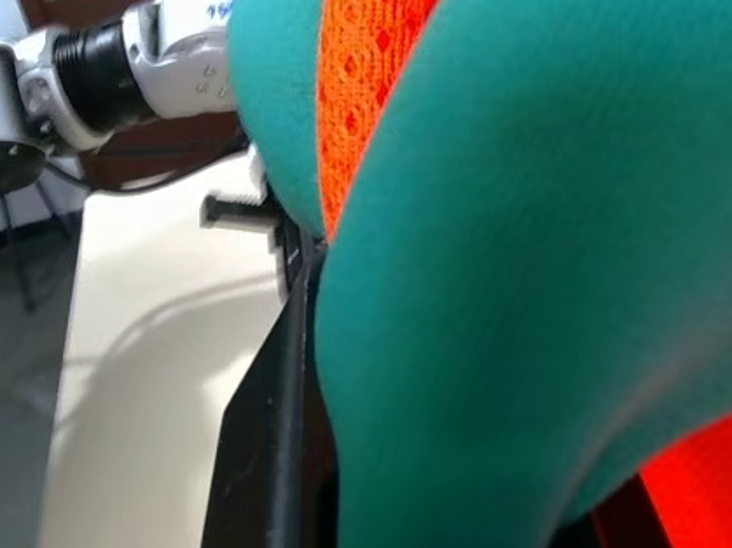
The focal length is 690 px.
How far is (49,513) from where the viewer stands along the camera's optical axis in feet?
1.260

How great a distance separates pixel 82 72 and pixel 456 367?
1.168 ft

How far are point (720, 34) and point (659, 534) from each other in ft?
0.145

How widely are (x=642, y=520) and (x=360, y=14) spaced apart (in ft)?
0.182

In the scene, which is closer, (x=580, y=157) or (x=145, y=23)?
(x=580, y=157)

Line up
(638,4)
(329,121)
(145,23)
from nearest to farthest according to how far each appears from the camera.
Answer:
(638,4)
(329,121)
(145,23)

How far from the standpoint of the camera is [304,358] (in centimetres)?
7.0

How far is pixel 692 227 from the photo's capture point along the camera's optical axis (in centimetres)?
5.5

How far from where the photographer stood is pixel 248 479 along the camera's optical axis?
6.4cm

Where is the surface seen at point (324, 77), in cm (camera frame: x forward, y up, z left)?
(7.1, 2.1, 0.4)

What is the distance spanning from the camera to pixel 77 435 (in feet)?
1.429

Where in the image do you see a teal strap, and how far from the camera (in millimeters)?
[552, 206], 53 millimeters

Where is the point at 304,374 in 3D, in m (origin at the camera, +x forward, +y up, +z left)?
(0.069, -0.010, 0.006)

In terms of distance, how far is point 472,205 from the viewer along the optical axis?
5.3 cm

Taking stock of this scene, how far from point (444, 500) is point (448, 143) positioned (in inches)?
1.16

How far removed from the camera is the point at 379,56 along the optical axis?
0.220 feet

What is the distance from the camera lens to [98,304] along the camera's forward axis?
554 millimetres

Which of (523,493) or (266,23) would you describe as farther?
(266,23)
